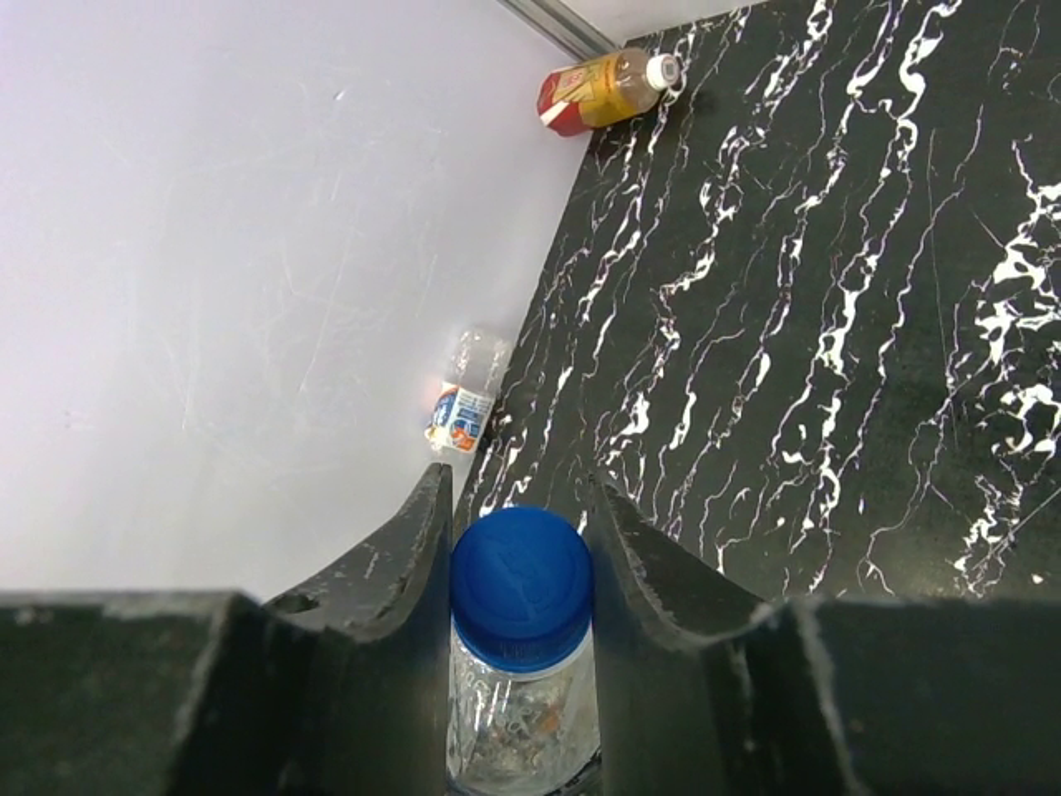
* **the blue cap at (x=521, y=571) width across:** 2 centimetres.
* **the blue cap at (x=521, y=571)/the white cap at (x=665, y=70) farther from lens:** The white cap.
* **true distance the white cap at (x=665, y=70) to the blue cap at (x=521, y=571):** 65 centimetres.
